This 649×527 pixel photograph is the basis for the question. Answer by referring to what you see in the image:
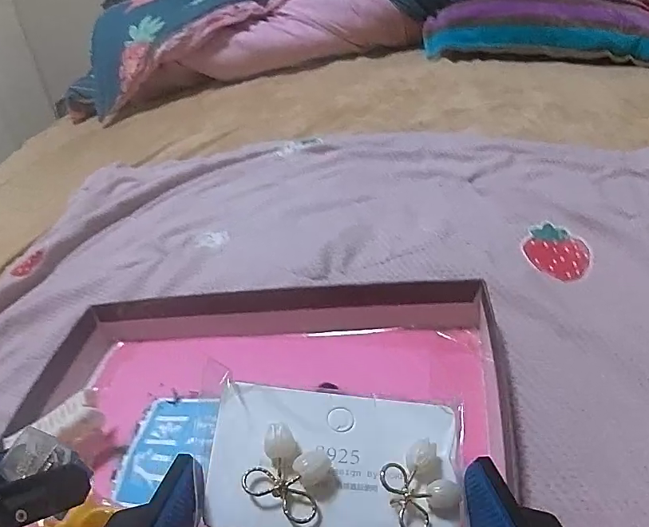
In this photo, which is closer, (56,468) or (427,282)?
(56,468)

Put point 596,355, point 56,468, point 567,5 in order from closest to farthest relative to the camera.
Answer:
point 56,468
point 596,355
point 567,5

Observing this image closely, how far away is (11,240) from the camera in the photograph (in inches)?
27.32

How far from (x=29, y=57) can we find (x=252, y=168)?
2640 millimetres

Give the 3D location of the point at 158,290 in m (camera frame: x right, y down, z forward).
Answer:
(-0.148, 0.021, 0.421)

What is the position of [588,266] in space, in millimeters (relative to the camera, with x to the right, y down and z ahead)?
(203, -4, 340)

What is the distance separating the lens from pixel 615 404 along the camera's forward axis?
0.235m

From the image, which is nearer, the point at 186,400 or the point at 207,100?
the point at 186,400

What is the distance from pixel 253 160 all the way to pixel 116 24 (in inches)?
37.52

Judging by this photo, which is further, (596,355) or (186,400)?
(186,400)

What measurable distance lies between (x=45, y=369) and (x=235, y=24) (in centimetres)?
107.8

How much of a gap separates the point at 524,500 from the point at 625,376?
10.7 centimetres

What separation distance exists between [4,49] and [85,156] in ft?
6.363

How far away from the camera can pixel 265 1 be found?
1178 millimetres

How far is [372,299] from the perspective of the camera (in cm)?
32.3

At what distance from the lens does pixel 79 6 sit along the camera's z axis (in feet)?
6.988

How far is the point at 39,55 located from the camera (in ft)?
7.712

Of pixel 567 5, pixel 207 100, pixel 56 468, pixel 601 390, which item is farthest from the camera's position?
pixel 207 100

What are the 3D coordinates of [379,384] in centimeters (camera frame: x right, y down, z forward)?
(3.3, 7.3, 28.9)

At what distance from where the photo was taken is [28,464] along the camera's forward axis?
188mm

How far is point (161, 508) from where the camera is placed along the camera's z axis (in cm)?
8.5

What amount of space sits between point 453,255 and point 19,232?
70.9 cm

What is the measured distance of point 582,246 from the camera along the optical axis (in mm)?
363
